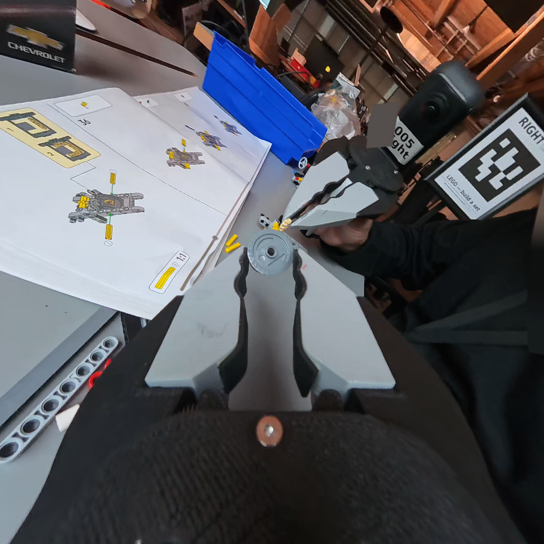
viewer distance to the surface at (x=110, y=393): 2.4 in
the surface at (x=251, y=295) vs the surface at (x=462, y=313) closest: the surface at (x=251, y=295)
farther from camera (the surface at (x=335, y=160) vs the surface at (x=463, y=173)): the surface at (x=463, y=173)
